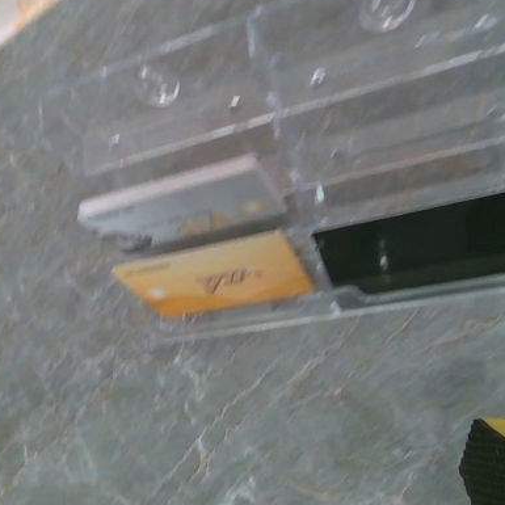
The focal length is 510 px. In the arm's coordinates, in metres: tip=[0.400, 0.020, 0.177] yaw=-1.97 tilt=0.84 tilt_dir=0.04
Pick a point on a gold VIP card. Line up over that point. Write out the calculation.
Gold VIP card: at (256, 269)
Going straight down, the gripper lands at: (372, 417)
Gap right in the image ≈ -0.042 m
Gap up in the image ≈ 0.066 m
Image right, in the arm's axes = (cos(yaw), sin(yaw)) = (cos(-1.97), sin(-1.97)) = (-0.389, -0.921)
Image up, in the arm's axes = (-sin(yaw), cos(yaw)) = (0.921, -0.389)
Move = gap right · image right + gap up · image up = -0.042 · (-0.389, -0.921) + 0.066 · (0.921, -0.389) = (0.077, 0.013) m
New position = tip + move = (0.400, 0.020) + (0.077, 0.013) = (0.477, 0.033) m
Length of the move = √(0.077² + 0.013²) = 0.078 m
Lined up already (within 0.02 m)? 0.078 ≥ 0.02, so no
